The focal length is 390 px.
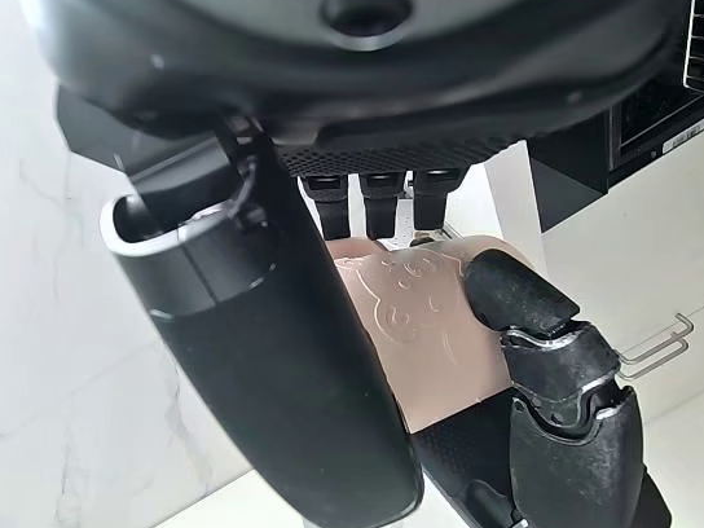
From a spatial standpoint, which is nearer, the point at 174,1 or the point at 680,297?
the point at 174,1

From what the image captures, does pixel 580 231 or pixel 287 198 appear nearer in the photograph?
pixel 287 198

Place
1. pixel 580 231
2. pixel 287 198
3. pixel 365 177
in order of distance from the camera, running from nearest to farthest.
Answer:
pixel 287 198 < pixel 365 177 < pixel 580 231

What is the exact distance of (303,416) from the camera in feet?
0.228

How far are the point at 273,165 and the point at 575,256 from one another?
52.6cm

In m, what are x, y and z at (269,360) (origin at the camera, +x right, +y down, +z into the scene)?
(-0.014, 0.016, 0.064)

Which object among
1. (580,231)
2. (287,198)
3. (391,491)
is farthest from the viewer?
(580,231)

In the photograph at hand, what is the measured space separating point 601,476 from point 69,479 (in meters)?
0.862

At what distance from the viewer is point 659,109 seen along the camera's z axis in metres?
0.419

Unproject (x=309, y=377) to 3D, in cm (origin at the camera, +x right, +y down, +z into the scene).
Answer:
(-0.7, 2.0, 6.7)

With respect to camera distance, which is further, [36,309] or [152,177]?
[36,309]

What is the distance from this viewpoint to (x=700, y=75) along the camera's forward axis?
0.407m

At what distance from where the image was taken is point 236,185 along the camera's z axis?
57 millimetres

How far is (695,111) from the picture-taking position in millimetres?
431

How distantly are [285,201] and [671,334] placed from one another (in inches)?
33.71

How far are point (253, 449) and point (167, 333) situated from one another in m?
0.028

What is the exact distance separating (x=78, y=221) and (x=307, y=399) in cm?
57.0

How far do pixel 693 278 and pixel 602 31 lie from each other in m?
0.765

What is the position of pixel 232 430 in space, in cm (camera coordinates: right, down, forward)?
(-2.2, 3.1, 7.0)

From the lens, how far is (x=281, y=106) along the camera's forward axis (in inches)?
2.05

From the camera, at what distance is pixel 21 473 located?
63.0 centimetres

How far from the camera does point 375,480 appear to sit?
0.083 meters

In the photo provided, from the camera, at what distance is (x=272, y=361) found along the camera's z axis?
0.064 metres
